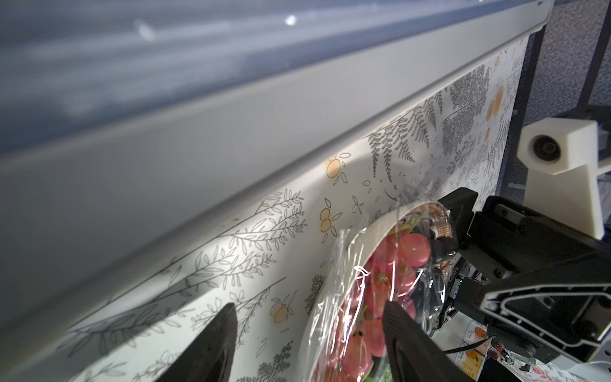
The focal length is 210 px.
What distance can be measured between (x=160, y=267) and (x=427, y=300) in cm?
17.4

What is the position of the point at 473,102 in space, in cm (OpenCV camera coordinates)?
(22.1, -11.0, 28.8)

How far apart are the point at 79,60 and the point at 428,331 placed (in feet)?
0.787

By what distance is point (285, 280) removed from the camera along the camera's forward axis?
135 mm

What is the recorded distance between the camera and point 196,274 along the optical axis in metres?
0.098

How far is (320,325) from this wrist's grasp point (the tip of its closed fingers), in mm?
33

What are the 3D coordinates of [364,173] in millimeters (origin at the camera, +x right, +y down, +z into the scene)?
(43, -12, 164)

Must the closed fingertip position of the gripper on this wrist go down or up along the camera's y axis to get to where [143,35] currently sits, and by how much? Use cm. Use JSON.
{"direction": "up", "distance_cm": 9.7}

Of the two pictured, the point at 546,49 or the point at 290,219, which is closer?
the point at 290,219

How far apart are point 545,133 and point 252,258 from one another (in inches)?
8.56

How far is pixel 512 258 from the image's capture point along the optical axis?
0.197 meters

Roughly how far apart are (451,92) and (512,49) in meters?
0.248

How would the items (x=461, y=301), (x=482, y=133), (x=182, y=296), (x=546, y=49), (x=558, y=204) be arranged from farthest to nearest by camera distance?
1. (x=546, y=49)
2. (x=461, y=301)
3. (x=482, y=133)
4. (x=558, y=204)
5. (x=182, y=296)

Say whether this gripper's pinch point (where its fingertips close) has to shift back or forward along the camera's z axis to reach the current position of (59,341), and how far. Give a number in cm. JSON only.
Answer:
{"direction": "back", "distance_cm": 2.2}

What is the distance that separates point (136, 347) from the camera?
8.9cm

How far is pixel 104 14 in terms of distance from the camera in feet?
0.205

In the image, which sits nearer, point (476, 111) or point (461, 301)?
point (476, 111)

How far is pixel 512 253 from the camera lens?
19.6 cm

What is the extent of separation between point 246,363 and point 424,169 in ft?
0.742

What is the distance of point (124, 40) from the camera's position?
0.217 ft

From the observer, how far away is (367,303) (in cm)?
13.9

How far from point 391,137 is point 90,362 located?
20.6 centimetres

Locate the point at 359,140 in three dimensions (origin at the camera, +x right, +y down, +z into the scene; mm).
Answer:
(36, -32, 152)

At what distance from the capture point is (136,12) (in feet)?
0.218

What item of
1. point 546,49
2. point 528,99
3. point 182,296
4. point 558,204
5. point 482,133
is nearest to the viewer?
point 182,296

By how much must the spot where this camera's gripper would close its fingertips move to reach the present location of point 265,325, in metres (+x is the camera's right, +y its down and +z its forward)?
(-0.027, 0.028, 0.037)

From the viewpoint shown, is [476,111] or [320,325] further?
[476,111]
